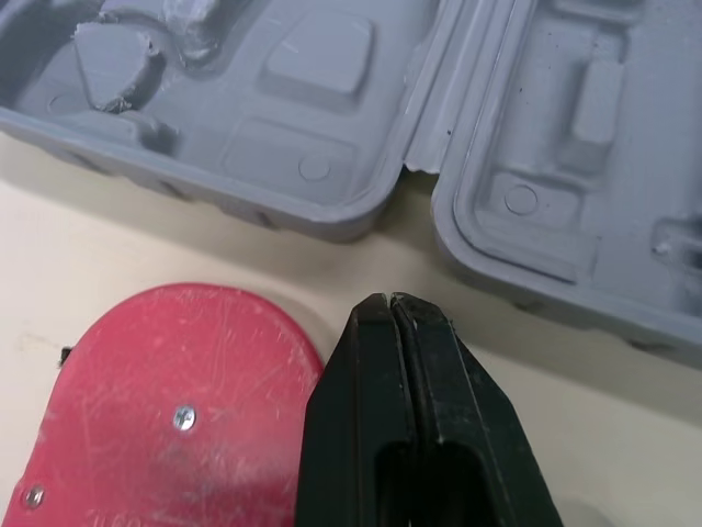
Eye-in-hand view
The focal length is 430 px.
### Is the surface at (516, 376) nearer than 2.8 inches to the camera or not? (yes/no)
No

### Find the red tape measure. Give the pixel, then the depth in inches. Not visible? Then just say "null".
(166, 407), 3.3 inches

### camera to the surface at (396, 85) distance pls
Approximately 4.6 inches.

